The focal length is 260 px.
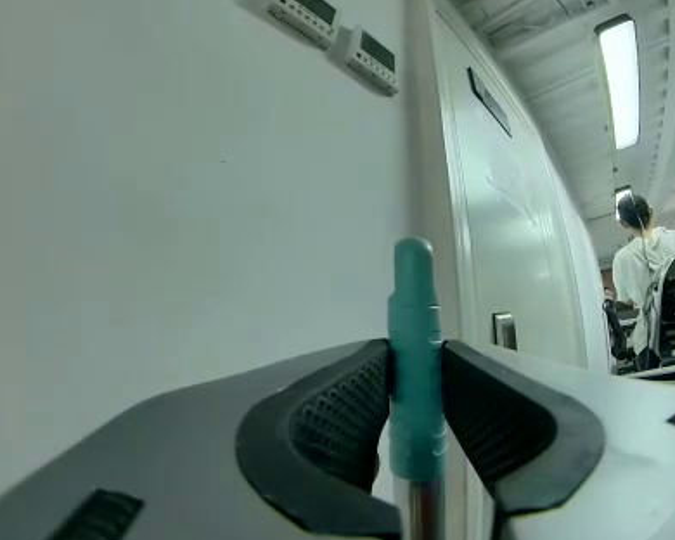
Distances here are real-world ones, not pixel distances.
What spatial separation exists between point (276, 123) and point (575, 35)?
6.278ft

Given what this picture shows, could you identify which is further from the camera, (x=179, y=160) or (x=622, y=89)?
(x=622, y=89)

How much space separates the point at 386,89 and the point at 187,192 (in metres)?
0.279

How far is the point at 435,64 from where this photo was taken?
346mm

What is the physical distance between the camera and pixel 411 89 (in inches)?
13.45

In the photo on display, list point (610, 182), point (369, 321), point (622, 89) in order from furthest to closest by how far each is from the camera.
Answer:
point (610, 182)
point (622, 89)
point (369, 321)

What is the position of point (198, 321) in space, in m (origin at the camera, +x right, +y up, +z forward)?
(-0.089, -0.034, 0.169)

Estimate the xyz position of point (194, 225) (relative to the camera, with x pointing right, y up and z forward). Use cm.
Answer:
(-9.6, 2.6, 17.2)

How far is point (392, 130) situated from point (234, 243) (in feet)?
0.793

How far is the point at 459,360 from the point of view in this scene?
85 millimetres

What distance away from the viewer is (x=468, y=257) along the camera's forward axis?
14.62 inches

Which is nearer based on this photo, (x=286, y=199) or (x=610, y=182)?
(x=286, y=199)

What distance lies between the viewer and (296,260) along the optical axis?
21.3cm

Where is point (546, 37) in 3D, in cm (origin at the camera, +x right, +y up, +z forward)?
(95.8, 113.2, 67.5)

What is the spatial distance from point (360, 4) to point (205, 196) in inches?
16.13

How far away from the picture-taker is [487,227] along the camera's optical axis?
17.00 inches

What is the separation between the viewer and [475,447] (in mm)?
79

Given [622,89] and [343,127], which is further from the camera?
[622,89]

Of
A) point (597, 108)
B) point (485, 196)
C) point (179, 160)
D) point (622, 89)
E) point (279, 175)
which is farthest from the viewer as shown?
point (597, 108)

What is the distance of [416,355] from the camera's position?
97 mm

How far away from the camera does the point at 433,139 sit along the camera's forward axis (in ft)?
1.078

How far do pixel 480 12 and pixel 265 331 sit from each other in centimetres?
138.8

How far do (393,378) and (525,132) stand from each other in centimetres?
128.9
